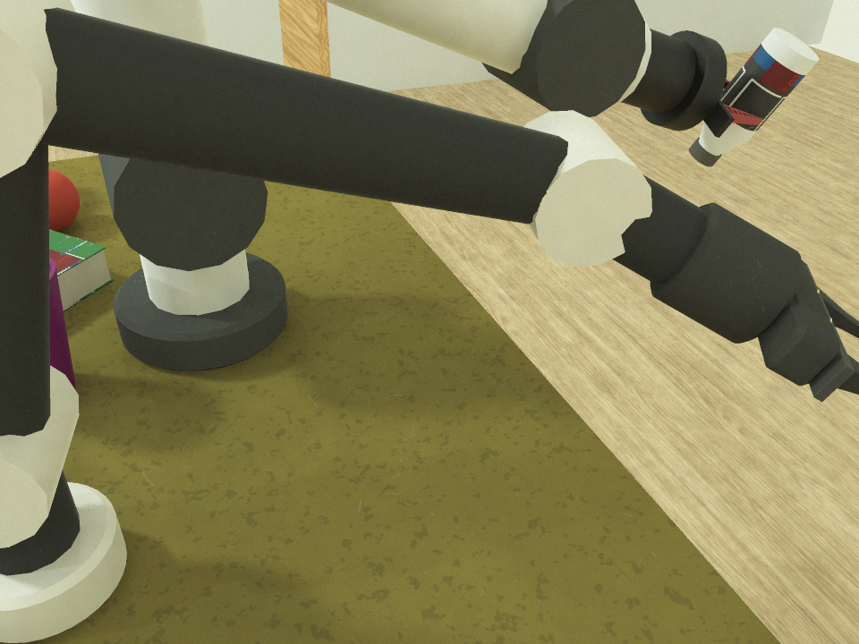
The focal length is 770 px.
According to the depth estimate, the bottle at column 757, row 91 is 0.71 m from the camera.
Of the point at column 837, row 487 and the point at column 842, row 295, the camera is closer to the point at column 837, row 487.
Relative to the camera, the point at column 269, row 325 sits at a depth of 0.59 m.
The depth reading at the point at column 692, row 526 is 1.66 m.
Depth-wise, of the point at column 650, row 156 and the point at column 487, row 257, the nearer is the point at column 487, row 257.
